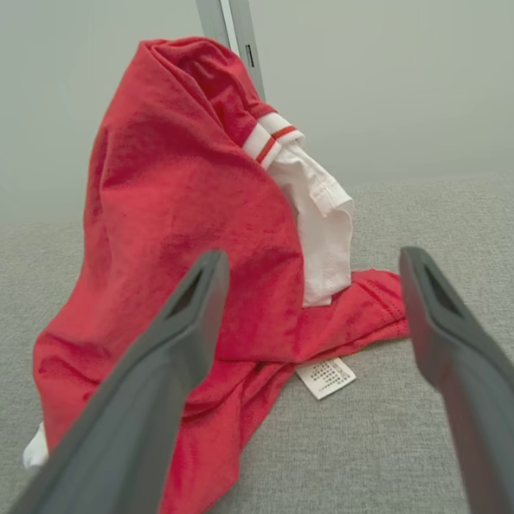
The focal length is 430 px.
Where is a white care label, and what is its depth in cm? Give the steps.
Location: (326, 376)
Endpoints: (305, 384), (344, 363)
Span in pixels = sqrt((344 - 305)**2 + (384 - 363)**2) = 44 px
Physical span ~ 2.6 cm
Distance from the camera = focal length * physical span / span in pixels = 430 * 2.6 / 44 = 25.4 cm
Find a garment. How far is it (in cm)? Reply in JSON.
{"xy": [183, 195], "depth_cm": 20.4}
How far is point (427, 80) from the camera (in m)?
0.69
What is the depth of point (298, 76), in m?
0.71
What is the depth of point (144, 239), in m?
0.19
